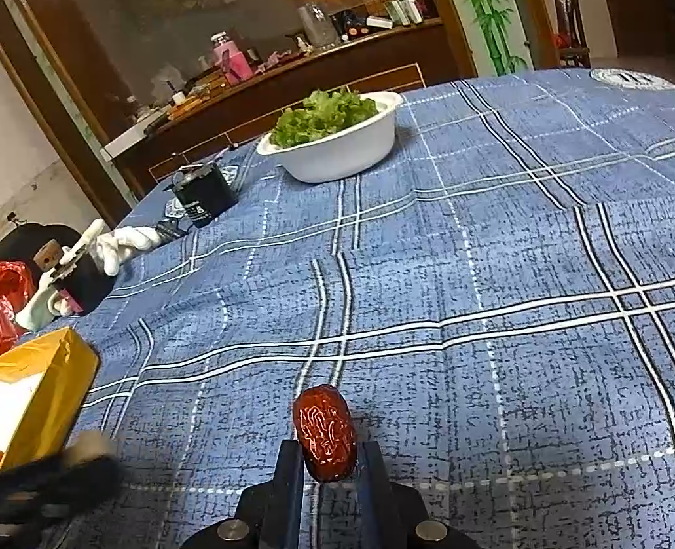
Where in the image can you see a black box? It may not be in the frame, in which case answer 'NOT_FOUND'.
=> (202, 200)
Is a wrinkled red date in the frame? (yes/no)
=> yes
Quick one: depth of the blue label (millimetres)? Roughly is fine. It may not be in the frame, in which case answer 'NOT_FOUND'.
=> NOT_FOUND
